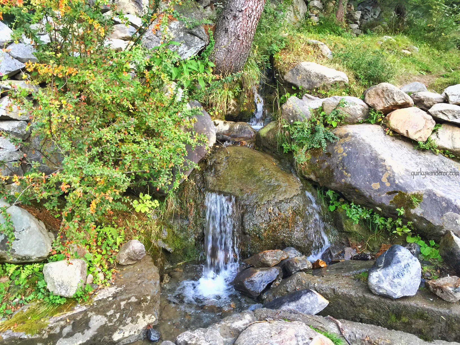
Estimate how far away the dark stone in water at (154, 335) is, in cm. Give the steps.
Endpoints: (153, 328), (153, 341)
True size ~ 15.3 cm
Size in the image = 341 - 328 = 13 px
Focal length ~ 280 px
Depth = focal length * true size / size in the image = 280 * 15.3 / 13 = 329.5 cm
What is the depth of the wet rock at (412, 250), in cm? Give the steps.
Endpoints: (404, 245), (417, 258)
True size ~ 26.3 cm
Size in the image = sqrt((417 - 404)**2 + (258 - 245)**2) = 18 px
Depth = focal length * true size / size in the image = 280 * 26.3 / 18 = 409.1 cm
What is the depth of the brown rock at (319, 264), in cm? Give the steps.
Endpoints: (312, 266), (326, 264)
True size ~ 22.5 cm
Size in the image = sqrt((326 - 312)**2 + (266 - 264)**2) = 14 px
Depth = focal length * true size / size in the image = 280 * 22.5 / 14 = 450.0 cm
